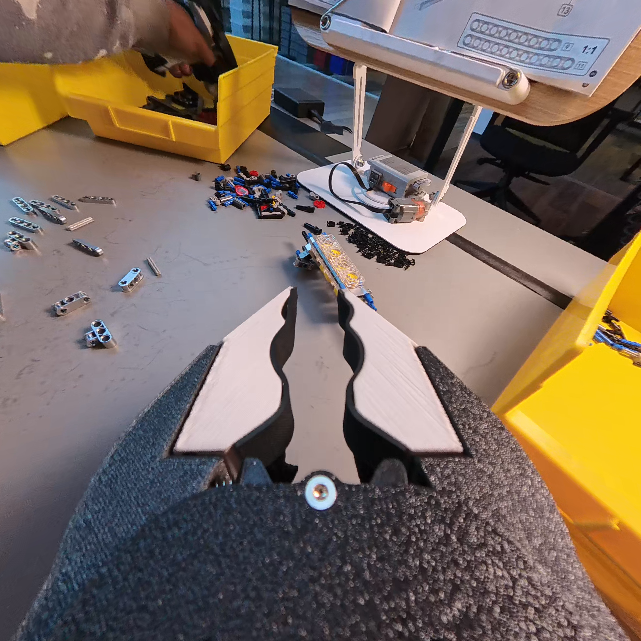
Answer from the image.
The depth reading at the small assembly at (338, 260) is 23 cm.
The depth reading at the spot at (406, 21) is 24 cm.
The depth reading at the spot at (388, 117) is 200 cm.
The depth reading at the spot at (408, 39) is 25 cm.
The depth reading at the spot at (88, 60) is 33 cm.
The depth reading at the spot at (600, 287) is 18 cm.
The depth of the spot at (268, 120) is 54 cm.
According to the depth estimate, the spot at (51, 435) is 16 cm from the camera.
